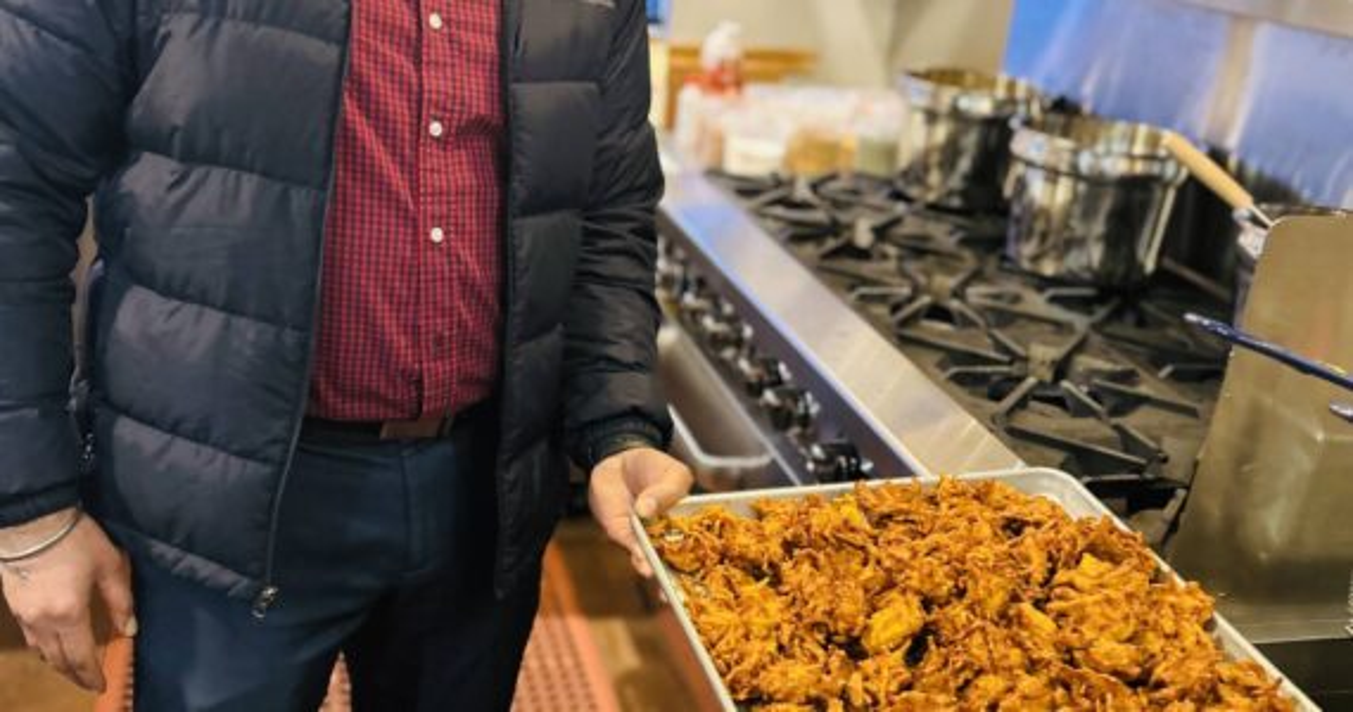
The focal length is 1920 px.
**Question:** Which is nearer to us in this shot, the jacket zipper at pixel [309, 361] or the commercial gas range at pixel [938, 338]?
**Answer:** The jacket zipper.

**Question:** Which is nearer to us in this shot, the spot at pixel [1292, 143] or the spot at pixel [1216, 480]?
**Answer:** The spot at pixel [1216, 480].

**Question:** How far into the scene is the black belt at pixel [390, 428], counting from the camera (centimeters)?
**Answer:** 190 cm.

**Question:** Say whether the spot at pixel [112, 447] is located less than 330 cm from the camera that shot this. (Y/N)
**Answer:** Y.

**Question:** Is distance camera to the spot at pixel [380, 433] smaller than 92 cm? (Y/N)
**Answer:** N.

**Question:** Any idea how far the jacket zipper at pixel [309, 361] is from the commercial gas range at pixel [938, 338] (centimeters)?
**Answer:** 89 cm.

